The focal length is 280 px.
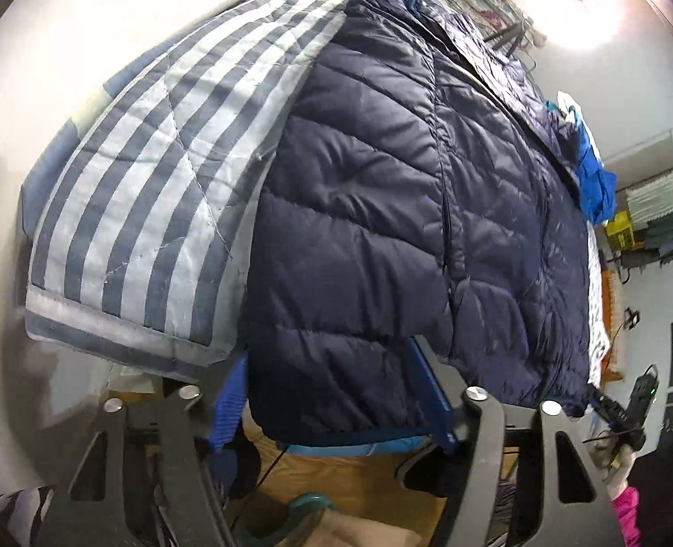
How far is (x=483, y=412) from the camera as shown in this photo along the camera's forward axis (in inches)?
2.49

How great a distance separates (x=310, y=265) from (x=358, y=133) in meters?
0.093

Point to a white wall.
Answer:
(24, 96)

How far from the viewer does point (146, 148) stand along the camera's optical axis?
10.9 centimetres

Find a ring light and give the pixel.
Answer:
(571,15)

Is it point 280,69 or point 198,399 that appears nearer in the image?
point 198,399

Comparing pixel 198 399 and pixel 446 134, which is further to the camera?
pixel 446 134

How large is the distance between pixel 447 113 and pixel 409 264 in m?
0.172

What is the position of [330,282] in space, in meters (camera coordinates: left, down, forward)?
(0.003, 0.004, 0.127)

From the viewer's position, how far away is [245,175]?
137 mm

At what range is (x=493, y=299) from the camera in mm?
183

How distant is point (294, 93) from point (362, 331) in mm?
164

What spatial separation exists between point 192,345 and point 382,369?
0.091m

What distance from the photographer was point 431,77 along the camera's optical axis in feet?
0.718

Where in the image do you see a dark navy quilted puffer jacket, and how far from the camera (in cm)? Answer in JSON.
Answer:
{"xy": [396, 200], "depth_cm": 15.6}

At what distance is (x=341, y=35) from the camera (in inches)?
7.26

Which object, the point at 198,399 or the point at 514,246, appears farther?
the point at 514,246

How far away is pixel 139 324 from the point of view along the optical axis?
9.8 centimetres

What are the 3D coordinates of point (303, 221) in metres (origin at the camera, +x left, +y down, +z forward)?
(0.016, -0.025, 0.131)

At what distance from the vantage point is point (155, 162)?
11.2 cm
